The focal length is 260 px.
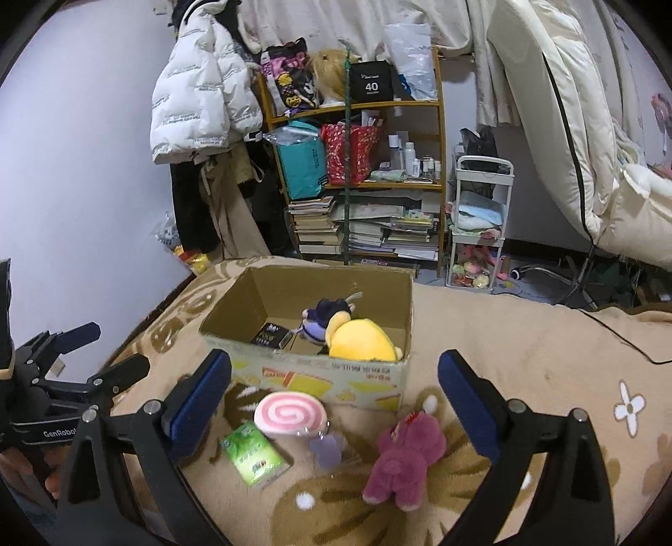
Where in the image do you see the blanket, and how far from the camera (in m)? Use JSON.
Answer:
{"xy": [524, 336], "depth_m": 0.333}

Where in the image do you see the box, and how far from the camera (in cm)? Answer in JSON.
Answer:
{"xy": [235, 313], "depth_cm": 36.2}

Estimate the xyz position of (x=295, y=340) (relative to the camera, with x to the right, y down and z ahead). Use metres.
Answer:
(-0.062, 0.097, 0.401)

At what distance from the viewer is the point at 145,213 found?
1.006 meters

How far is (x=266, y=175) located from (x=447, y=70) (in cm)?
100.4

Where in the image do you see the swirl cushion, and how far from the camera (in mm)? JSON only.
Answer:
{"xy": [290, 413], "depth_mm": 257}

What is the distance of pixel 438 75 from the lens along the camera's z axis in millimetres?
633

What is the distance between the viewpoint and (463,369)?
8.6cm

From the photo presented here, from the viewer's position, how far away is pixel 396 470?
0.645ft

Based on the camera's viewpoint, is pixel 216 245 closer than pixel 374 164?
No

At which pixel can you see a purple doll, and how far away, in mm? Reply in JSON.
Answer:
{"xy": [321, 321], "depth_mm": 326}

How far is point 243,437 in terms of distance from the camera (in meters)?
0.255

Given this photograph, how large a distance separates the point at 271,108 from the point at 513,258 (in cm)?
137.4

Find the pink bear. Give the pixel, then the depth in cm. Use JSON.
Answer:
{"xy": [405, 455], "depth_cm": 20.9}

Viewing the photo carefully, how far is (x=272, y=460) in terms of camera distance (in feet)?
0.752

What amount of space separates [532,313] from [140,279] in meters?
1.513

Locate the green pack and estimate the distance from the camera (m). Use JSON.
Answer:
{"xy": [251, 455], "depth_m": 0.234}

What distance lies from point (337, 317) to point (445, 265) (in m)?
0.950

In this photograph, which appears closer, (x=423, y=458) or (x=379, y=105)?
(x=423, y=458)

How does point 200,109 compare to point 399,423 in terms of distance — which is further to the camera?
point 200,109

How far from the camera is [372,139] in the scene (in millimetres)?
905

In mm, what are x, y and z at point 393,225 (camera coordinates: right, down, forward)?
(253, -229, 1075)

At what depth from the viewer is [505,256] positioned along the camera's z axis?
114.9cm
